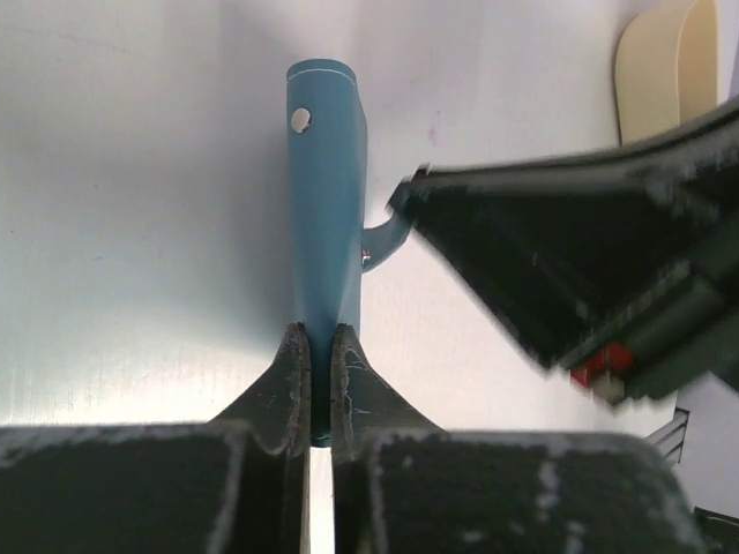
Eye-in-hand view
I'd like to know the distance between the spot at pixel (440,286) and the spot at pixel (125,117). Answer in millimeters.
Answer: 176 mm.
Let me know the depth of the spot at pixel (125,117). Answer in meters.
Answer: 0.144 m.
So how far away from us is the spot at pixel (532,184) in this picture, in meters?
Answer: 0.153 m.
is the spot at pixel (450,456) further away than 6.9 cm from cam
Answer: No.
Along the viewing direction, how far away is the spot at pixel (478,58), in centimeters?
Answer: 26.7 cm.
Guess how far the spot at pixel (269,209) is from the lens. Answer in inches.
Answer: 7.3 in.
